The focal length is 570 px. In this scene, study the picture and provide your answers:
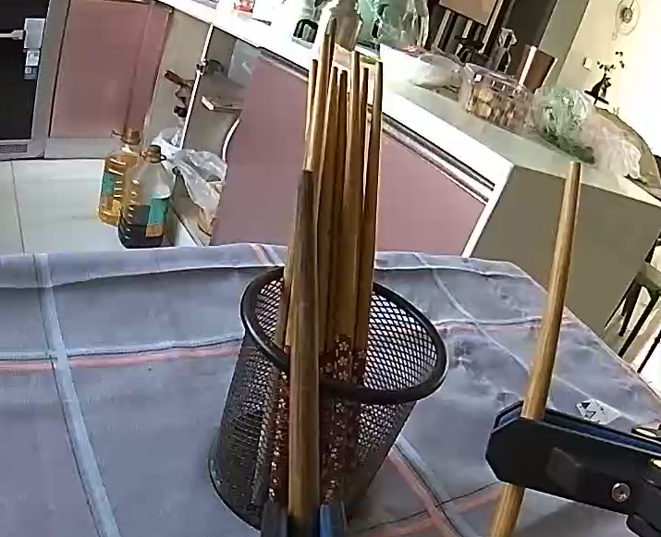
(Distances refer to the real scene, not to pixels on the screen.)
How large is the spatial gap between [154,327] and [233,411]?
0.387ft

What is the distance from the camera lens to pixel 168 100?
1948mm

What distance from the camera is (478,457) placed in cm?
32.4

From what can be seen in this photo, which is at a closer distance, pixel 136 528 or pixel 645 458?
pixel 645 458

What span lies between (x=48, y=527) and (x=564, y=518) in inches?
11.01

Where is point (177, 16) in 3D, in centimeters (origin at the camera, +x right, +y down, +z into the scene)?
(-52.8, -93.2, 186.7)

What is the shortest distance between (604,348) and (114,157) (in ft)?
5.494

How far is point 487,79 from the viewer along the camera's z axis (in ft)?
3.361

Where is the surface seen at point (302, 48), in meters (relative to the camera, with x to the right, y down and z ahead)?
(-0.054, -0.481, 1.173)

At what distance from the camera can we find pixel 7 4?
1.756 m

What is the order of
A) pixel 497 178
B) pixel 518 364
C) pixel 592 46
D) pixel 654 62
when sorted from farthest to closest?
pixel 654 62, pixel 592 46, pixel 497 178, pixel 518 364

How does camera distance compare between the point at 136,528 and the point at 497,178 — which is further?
the point at 497,178

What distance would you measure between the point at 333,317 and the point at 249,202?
120.4 cm

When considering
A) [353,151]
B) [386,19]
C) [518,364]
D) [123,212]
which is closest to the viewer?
[353,151]

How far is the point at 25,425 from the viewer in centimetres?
24.1

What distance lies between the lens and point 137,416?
27.4cm

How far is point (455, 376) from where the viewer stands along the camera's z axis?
391 millimetres

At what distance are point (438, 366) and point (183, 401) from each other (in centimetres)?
14.3

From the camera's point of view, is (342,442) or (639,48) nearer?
(342,442)

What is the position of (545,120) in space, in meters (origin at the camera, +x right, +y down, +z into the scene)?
(0.457, -0.330, 1.135)

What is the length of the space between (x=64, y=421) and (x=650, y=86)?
19.107 ft

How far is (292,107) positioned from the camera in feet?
4.033

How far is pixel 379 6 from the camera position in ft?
5.233
